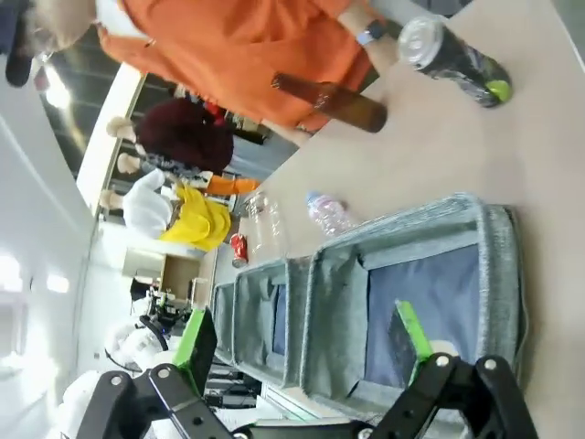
What distance is point [61, 370] from the camera at? A rough figure will do.
Answer:
11 ft, roughly.
How much distance separates the camera from point [75, 232]? A rough figure will do.
Answer:
About 13 ft.
Distance of point [80, 165] from the lens? A rough figure will do.
Answer:
It's about 13 ft away.
Camera distance of point [266, 218]? A rough figure will do.
Answer:
Looks like 3 ft.
Let me know the depth of point [97, 145]. A rough figure will do.
Answer:
It's about 13 ft away.
At what distance from the camera does point [132, 250] appear? A rough figure will do.
Answer:
Point [132, 250] sits about 15 ft away.
